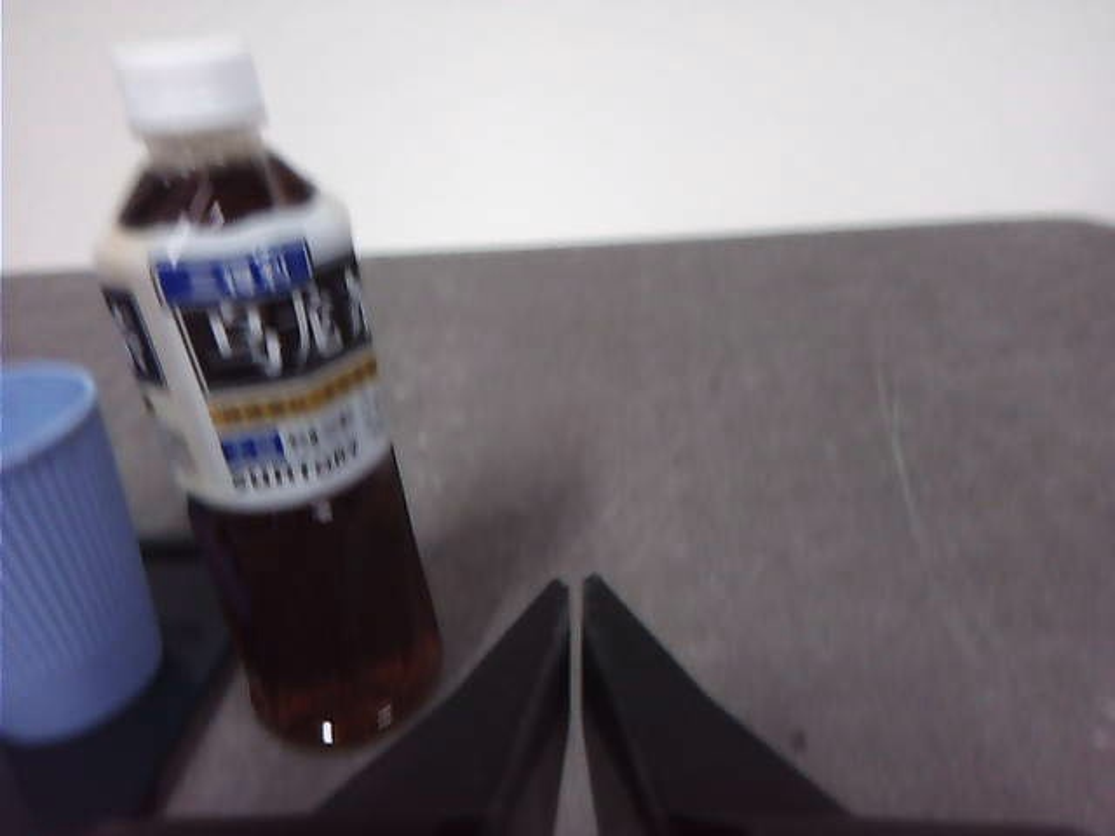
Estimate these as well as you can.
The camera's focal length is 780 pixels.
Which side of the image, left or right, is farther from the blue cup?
Right
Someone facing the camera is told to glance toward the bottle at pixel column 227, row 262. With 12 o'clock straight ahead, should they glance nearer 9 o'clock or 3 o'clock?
3 o'clock
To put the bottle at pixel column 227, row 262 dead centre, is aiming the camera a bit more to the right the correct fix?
No
